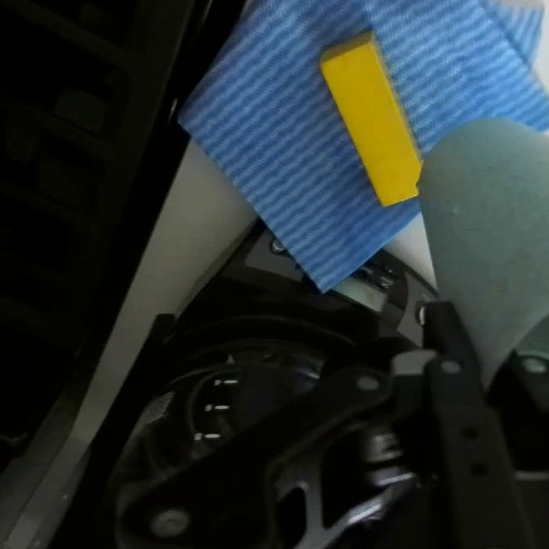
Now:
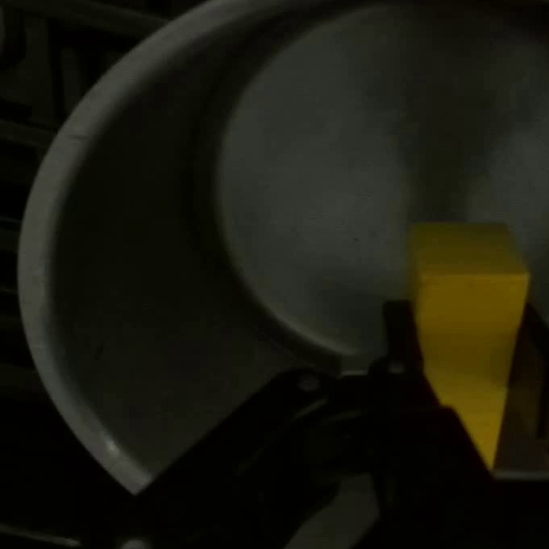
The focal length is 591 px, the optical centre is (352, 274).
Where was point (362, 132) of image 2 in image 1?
out of view
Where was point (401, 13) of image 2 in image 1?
out of view
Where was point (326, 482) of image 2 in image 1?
on the gripper
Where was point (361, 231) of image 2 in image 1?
out of view
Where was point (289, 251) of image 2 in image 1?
out of view
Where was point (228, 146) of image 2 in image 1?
out of view
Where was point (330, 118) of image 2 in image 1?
out of view
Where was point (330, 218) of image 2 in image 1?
out of view
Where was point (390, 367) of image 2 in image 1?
on the gripper
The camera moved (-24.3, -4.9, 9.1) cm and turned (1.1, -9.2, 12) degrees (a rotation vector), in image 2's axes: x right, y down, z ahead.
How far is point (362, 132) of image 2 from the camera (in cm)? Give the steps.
Same point in image 1: out of view, so can't triangulate
Depth by eye ≈ 20.8 cm
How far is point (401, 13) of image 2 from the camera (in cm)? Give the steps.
Same point in image 1: out of view, so can't triangulate
Depth by eye ≈ 18.7 cm
